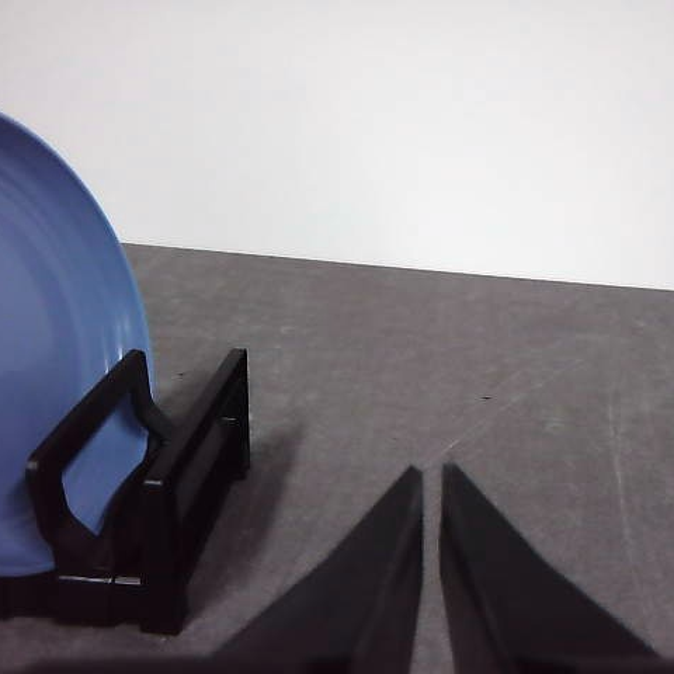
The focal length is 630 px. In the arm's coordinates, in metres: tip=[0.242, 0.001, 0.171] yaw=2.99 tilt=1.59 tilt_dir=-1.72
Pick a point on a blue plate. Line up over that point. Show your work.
Blue plate: at (58, 312)
Where the gripper would land: below the image
Gap right in the image: about -0.191 m
Gap up in the image: about 0.209 m
Image right, in the arm's axes = (cos(yaw), sin(yaw)) = (cos(2.99), sin(2.99)) = (-0.989, 0.151)
Image up, in the arm's axes = (-sin(yaw), cos(yaw)) = (-0.151, -0.989)
Move = gap right * image right + gap up * image up = -0.191 * (-0.989, 0.151) + 0.209 * (-0.151, -0.989) = (0.157, -0.236) m
Target = tip + move = (0.242, 0.001) + (0.157, -0.236) = (0.399, -0.235) m
Length of the move = sqrt(0.157^2 + (-0.236)^2) = 0.283 m
Lined up before the move (within 0.02 m)? 0.283 >= 0.02, so no
